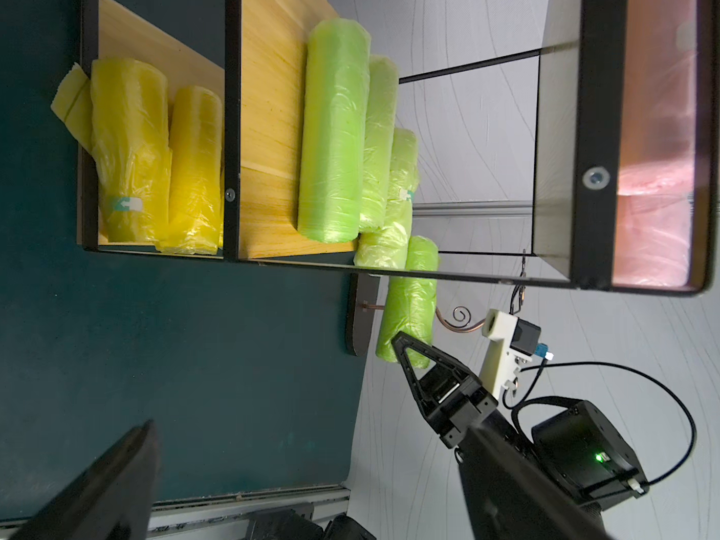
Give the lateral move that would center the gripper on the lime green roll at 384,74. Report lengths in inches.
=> right by 2.3 inches
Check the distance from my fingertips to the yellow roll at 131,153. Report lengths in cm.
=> 24.0 centimeters
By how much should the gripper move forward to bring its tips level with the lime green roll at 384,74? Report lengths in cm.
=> 24.2 centimeters
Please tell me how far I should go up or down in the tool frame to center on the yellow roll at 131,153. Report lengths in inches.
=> up by 1.3 inches
